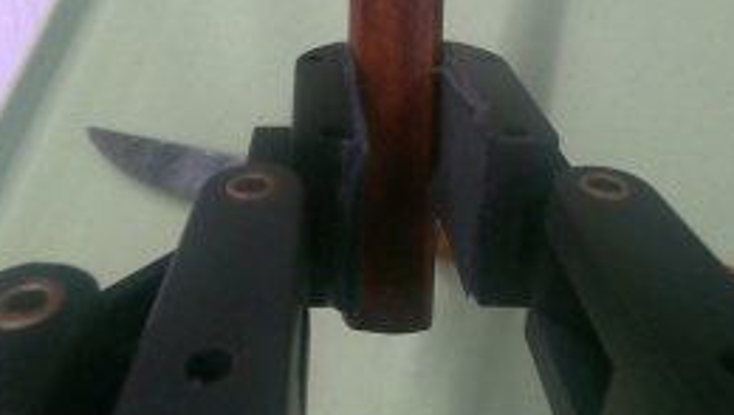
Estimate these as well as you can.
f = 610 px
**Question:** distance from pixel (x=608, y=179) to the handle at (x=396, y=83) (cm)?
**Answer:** 3.3

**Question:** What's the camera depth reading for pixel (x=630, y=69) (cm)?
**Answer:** 16.2

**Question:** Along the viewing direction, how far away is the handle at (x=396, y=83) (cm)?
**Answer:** 9.3

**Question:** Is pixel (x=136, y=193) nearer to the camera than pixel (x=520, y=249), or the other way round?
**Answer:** pixel (x=520, y=249)

